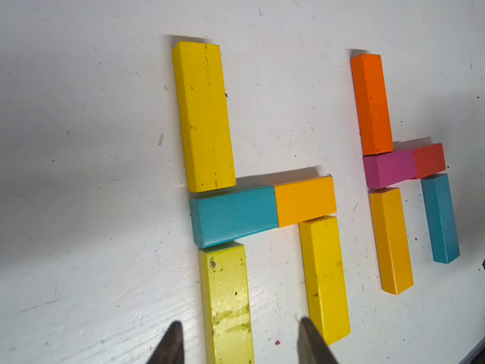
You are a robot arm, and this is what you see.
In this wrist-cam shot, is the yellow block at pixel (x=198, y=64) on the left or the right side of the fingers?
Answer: From what I can see, left.
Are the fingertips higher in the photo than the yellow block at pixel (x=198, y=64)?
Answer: No.
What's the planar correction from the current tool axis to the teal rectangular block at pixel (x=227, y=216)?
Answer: It's 0.7 cm left and 2.5 cm down in the gripper's frame.
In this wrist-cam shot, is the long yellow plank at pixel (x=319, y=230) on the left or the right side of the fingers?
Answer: From what I can see, right.
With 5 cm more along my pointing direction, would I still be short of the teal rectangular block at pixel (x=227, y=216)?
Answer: yes
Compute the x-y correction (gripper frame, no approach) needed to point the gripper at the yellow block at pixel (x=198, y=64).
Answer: To line the gripper up with the yellow block at pixel (x=198, y=64) in its own frame, it should move 2.6 cm left and 5.8 cm up.
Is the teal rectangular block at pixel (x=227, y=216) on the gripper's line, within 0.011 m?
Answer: no
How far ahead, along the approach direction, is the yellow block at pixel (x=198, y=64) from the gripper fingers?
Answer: Close to 13.4 cm.
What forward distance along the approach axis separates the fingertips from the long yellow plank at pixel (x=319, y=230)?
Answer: 12.1 cm forward.
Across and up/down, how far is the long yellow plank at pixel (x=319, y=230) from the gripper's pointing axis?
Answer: Aligning the claw with the long yellow plank at pixel (x=319, y=230) in gripper coordinates takes 6.4 cm right and 5.8 cm down.
